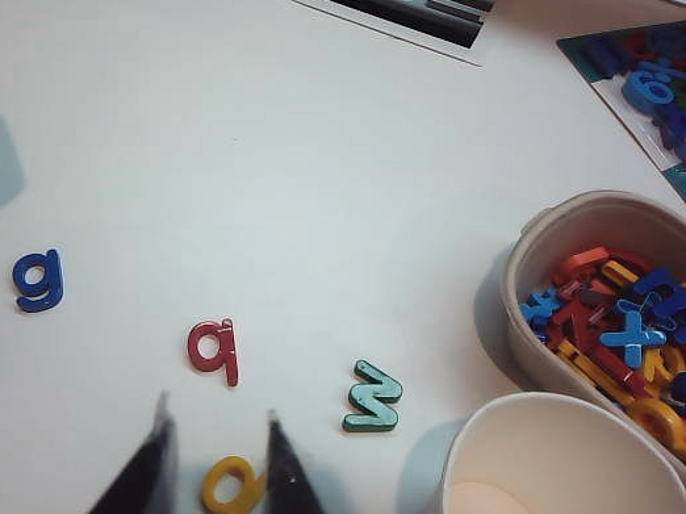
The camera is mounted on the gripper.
Query: Which direction, up or down in its own view, must the hand go to point right at the yellow letter at pixel x=234, y=484? Use a full sentence.
Result: In image space, the end effector points at the yellow letter at pixel x=234, y=484 after moving down.
Query: How far forward of the tool tip is the yellow letter at pixel x=234, y=484, along the tool axis? Use a full sentence.
Result: The axial distance from the jaws to the yellow letter at pixel x=234, y=484 is 91 mm.
